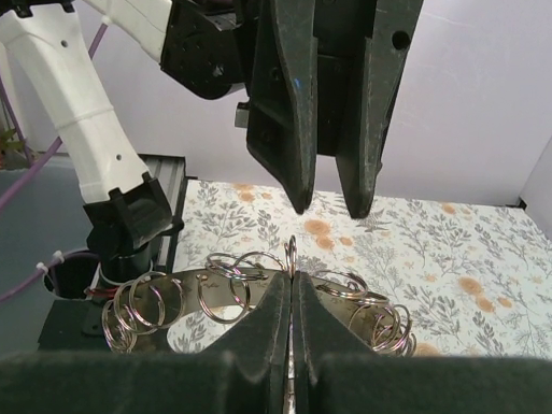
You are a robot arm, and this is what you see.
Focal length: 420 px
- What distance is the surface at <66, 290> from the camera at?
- 0.541 m
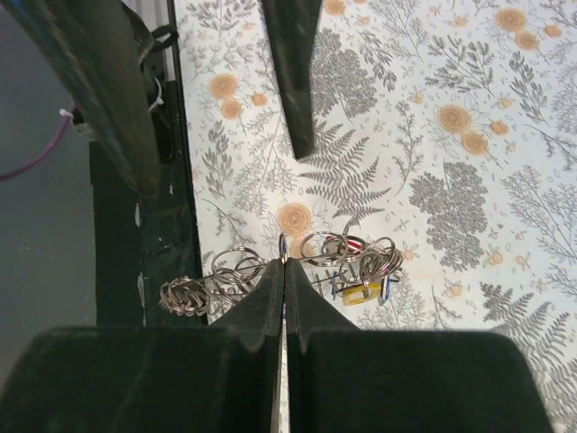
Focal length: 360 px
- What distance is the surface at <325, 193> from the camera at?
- 0.423 m
